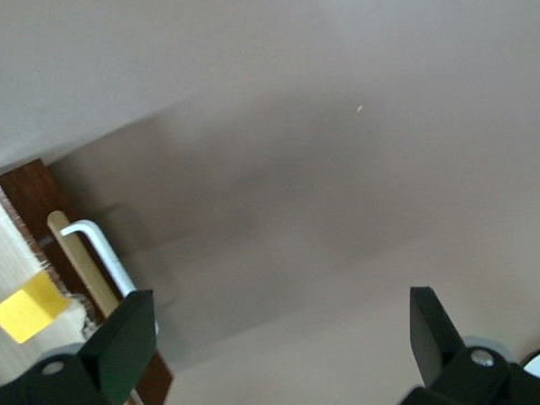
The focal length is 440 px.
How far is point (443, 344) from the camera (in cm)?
11.5
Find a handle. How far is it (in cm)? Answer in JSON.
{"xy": [111, 260], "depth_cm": 47.1}
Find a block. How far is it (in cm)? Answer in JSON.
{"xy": [28, 306], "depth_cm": 46.0}
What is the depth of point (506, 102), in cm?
55.6
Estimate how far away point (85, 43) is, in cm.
55.7
